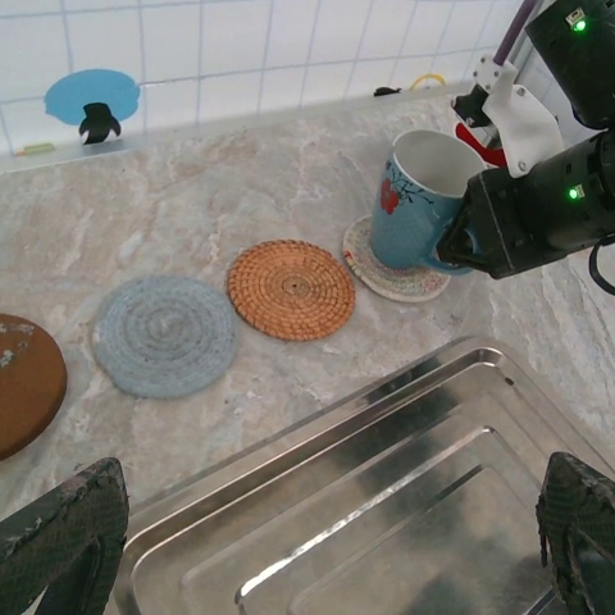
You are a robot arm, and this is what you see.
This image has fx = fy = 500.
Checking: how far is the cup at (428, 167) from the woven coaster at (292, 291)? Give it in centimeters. 16.1
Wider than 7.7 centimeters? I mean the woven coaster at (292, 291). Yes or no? Yes
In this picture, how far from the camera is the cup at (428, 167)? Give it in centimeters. 43.7
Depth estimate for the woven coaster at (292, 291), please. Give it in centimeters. 42.2
